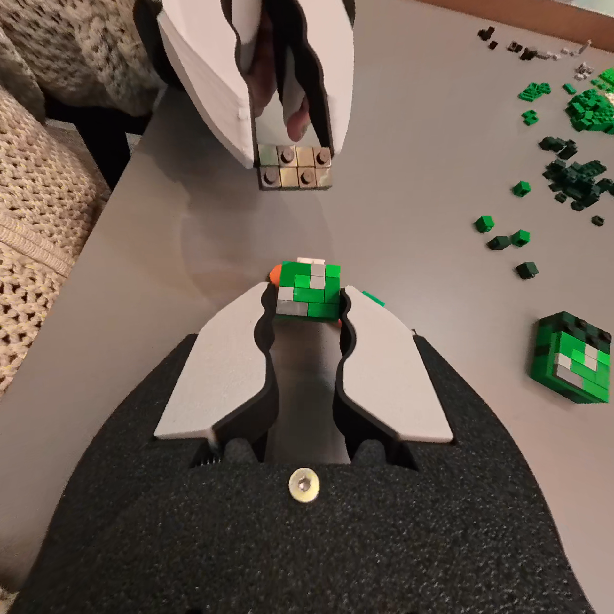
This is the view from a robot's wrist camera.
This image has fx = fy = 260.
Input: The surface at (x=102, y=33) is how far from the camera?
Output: 18.8 cm.
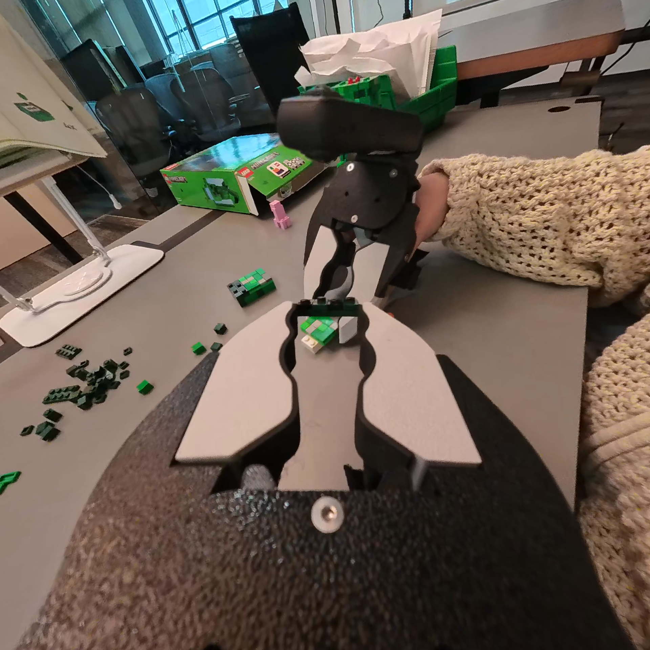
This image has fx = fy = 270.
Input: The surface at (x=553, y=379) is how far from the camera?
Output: 19.1 cm.
